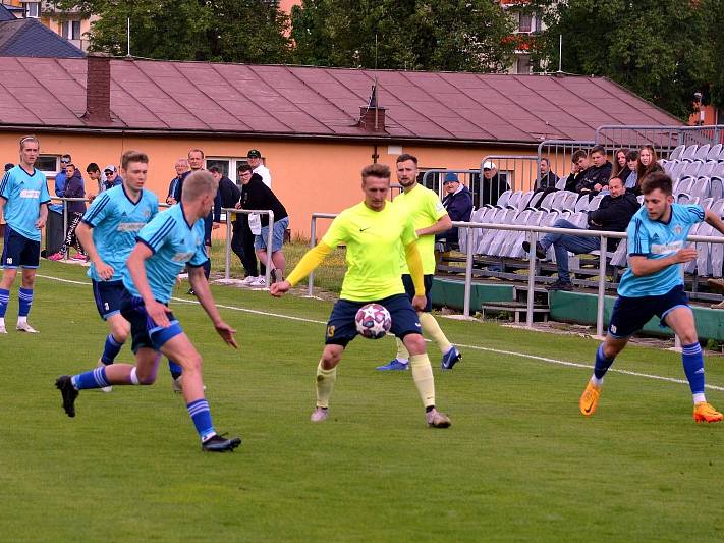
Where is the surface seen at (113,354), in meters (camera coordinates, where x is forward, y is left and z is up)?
(11.06, 1.90, -0.63)

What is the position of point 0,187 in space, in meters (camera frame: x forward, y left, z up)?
(16.22, 4.05, 0.94)

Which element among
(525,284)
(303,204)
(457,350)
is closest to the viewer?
(457,350)

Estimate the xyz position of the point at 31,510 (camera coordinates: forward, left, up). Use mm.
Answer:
(7431, 1700, -1229)

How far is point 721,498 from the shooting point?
815 cm

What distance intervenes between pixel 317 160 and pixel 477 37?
25347mm

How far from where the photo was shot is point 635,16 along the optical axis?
7214 centimetres

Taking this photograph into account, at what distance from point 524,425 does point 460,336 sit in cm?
681

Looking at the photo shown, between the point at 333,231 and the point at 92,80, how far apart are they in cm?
3323

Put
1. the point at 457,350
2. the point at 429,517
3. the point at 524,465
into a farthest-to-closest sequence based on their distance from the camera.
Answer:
the point at 457,350 → the point at 524,465 → the point at 429,517

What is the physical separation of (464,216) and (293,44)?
57.4m

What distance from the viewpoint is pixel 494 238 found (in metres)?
21.1

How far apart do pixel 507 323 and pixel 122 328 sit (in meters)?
8.97

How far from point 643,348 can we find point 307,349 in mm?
4025

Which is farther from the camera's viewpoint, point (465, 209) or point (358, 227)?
point (465, 209)

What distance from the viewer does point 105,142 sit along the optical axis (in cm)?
4277

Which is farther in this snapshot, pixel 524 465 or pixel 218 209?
pixel 218 209

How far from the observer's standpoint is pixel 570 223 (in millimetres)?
19663

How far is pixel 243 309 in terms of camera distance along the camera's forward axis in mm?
20177

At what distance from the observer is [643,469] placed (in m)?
8.92

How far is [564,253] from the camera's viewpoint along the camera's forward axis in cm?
1904

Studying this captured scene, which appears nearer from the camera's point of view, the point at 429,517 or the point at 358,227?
the point at 429,517

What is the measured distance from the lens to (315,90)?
1901 inches
